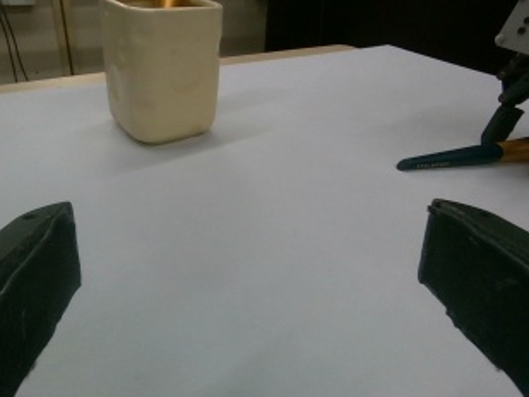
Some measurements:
Operator: How far should the jaws open to grab the cream square cup (metres)? Reply in plain English.
Robot: From the image, the width of the cream square cup is estimated at 0.094 m.
